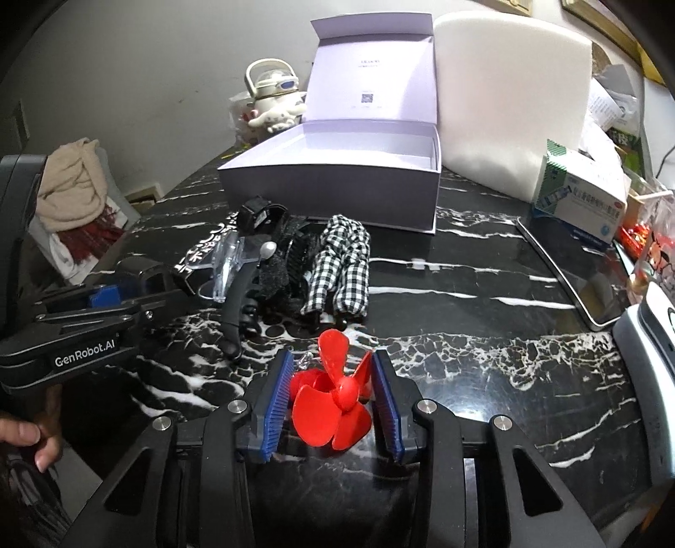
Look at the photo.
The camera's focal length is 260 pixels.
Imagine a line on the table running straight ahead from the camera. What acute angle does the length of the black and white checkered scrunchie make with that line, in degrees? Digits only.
15
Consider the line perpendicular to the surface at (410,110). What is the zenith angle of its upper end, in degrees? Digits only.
54
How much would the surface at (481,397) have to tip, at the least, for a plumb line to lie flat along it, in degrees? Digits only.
90
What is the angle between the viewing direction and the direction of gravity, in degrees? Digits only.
47
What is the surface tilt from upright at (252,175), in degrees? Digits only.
1
